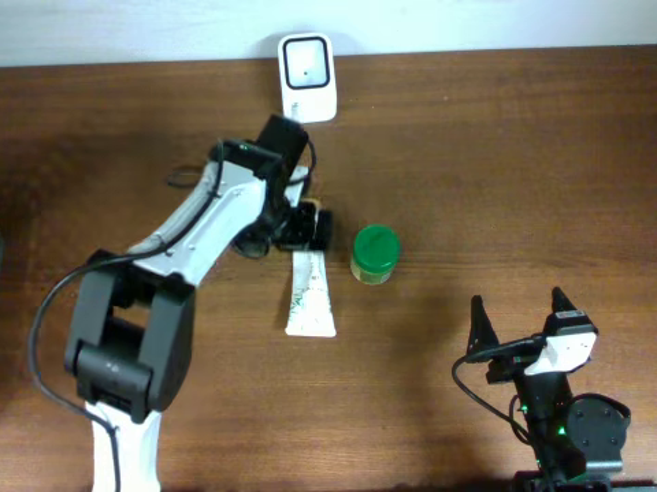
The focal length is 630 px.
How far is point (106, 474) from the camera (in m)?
0.612
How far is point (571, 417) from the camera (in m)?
0.601
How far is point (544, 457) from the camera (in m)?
0.667
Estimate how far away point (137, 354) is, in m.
0.520
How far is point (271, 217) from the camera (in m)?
0.753
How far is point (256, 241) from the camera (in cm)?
82.6
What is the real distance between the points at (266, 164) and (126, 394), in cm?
26.4
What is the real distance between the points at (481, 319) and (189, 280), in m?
0.373
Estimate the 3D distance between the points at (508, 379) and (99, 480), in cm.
46.7
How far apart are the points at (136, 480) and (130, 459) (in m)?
0.042
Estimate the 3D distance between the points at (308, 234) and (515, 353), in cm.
29.0
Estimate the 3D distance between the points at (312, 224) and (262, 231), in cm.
7.2
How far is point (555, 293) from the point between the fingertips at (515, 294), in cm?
4.8
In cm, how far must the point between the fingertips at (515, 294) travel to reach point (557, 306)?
5.5
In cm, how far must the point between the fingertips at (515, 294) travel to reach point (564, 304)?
5.7
